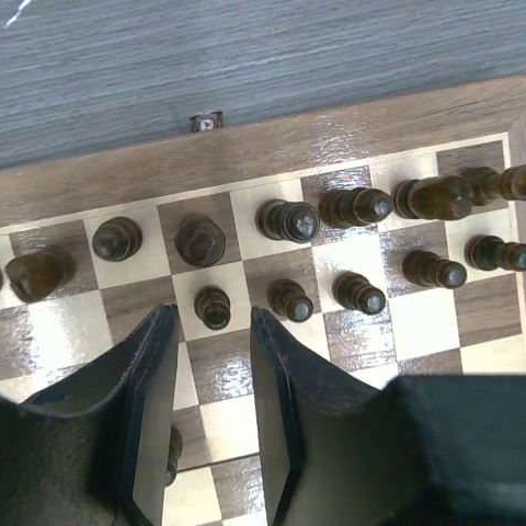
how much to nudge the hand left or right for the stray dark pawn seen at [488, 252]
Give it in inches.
4.6 in to the right

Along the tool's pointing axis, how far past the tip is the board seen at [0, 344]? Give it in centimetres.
~0.8 cm

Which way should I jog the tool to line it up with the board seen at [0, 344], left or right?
Left

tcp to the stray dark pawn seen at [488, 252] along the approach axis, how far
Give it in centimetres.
~3.8 cm

